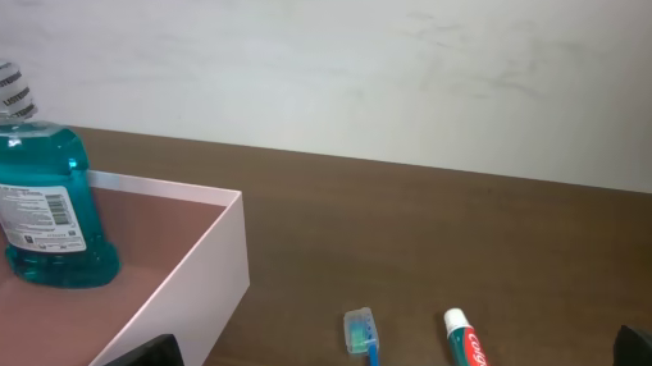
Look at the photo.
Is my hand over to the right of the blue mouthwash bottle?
yes

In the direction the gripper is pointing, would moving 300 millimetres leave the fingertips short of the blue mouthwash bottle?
no

